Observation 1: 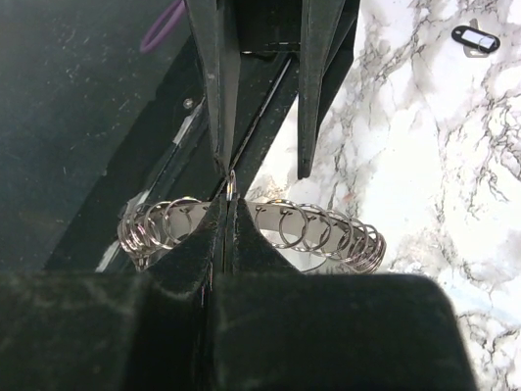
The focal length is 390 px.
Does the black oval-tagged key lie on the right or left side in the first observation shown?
right
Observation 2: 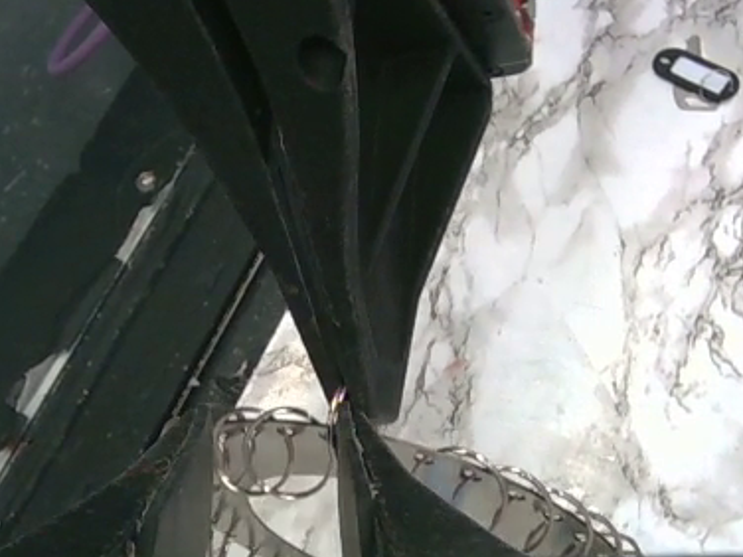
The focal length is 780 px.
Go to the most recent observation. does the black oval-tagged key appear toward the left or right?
right
